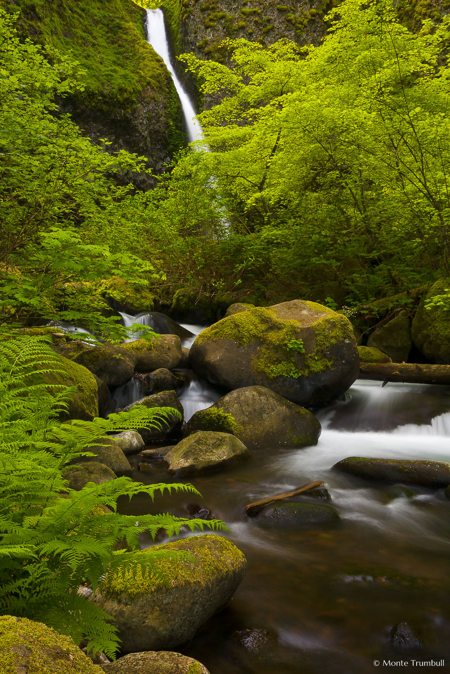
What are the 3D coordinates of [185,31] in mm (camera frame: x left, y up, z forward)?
(2764, 21255, 27641)

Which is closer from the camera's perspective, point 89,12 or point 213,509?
point 213,509

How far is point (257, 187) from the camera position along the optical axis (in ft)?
43.7

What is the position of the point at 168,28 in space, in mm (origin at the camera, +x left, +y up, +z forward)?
(4309, 23793, 30625)

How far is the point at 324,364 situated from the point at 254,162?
26.4ft

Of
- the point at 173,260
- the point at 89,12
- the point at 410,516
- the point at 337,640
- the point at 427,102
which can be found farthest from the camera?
the point at 89,12

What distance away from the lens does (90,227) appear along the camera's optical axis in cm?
651

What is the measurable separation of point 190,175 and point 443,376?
10.9 meters

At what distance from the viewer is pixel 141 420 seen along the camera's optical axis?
2041 millimetres

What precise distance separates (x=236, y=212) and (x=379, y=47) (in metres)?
6.26

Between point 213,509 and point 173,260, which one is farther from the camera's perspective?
point 173,260

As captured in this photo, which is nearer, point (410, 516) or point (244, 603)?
point (244, 603)

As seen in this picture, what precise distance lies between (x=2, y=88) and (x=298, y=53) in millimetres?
21828

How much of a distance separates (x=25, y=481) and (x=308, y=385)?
6590mm

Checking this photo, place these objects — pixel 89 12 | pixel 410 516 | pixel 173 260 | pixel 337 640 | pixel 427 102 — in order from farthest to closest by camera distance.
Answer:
pixel 89 12
pixel 173 260
pixel 427 102
pixel 410 516
pixel 337 640

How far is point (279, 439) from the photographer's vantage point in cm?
679

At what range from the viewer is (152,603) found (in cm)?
251

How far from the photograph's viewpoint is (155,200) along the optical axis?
13.9m

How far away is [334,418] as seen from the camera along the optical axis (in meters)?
8.04

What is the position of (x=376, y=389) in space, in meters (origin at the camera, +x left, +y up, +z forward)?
(-3.25, -1.12, 8.54)

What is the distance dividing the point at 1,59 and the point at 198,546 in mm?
6046

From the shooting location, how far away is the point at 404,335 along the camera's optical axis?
10.4 metres

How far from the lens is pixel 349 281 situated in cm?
1252
